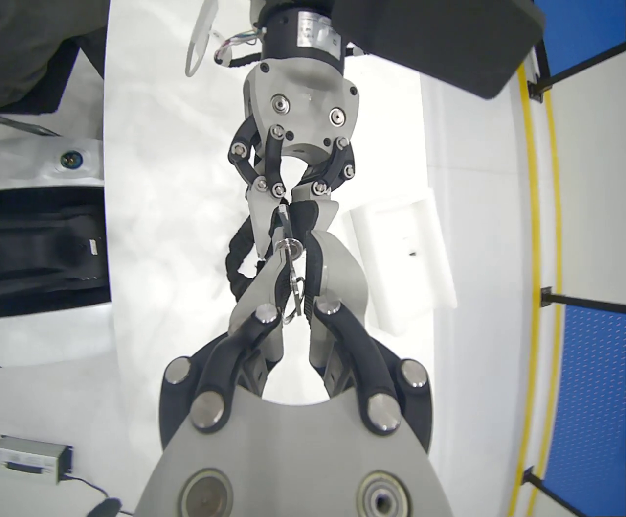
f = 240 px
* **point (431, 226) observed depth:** 0.450 m
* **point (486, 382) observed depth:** 1.432 m
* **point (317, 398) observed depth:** 0.435 m
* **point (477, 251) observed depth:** 1.382 m
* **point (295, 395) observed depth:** 0.424 m
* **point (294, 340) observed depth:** 0.424 m
